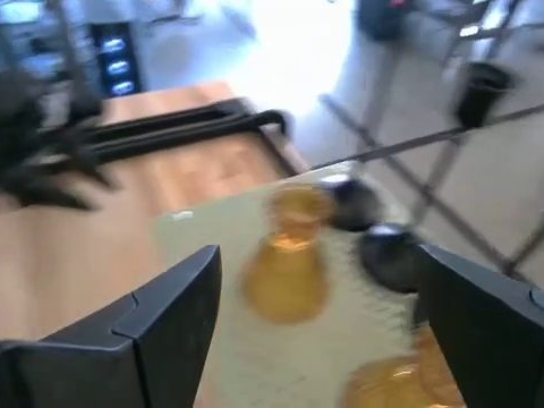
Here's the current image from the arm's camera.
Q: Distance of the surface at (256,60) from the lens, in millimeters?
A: 2806
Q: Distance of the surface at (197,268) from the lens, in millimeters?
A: 90
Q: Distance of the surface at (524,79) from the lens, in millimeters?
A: 2854
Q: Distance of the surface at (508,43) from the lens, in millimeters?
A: 3352
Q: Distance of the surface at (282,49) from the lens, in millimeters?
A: 2989
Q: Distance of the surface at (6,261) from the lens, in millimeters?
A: 442
